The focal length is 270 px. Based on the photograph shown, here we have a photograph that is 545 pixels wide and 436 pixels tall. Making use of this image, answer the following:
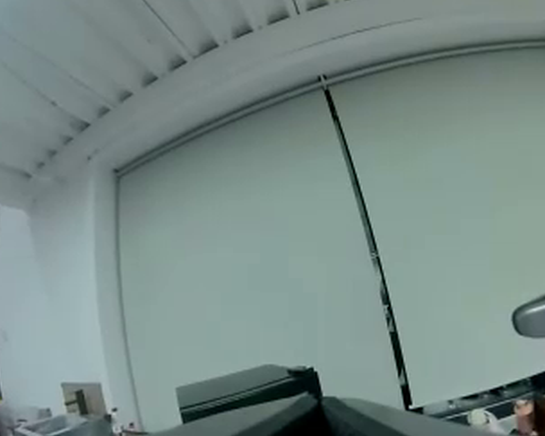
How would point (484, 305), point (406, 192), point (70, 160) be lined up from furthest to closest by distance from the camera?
point (70, 160) > point (406, 192) > point (484, 305)

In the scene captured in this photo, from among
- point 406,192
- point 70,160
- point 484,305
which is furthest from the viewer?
point 70,160

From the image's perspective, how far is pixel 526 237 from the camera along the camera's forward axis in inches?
40.65

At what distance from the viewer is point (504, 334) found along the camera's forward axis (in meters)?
0.946

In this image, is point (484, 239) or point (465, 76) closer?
point (484, 239)

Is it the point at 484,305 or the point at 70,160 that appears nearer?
the point at 484,305

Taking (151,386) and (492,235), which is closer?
(492,235)

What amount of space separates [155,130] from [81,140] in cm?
77.3

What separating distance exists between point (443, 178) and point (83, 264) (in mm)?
2417

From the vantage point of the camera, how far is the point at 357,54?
1549mm

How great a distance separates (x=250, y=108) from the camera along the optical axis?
1.846 metres

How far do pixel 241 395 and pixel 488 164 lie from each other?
5.234 feet

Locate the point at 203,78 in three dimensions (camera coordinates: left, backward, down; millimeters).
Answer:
(467, -1751, -927)

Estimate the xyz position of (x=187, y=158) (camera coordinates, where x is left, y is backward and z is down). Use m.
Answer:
(0.612, -1.965, -0.431)

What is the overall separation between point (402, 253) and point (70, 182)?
8.610ft

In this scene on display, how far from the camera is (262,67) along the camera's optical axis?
1.667 meters

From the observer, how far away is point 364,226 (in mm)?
1382

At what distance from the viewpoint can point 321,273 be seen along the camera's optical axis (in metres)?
1.394

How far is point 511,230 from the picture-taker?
1.073 metres

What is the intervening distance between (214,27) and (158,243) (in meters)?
1.447

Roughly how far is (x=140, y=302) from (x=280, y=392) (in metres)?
1.493

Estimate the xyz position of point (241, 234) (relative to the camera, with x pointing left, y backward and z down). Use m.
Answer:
(0.189, -1.634, 0.094)

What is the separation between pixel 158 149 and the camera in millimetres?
2084
